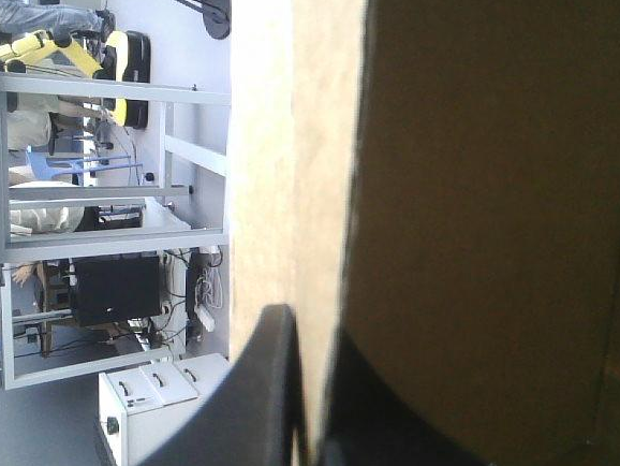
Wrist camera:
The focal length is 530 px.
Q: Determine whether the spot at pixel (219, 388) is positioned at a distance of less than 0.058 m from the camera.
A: No
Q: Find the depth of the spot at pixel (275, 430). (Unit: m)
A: About 0.073 m
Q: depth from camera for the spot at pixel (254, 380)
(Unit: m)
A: About 0.086 m
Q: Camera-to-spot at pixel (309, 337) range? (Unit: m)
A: About 0.092 m
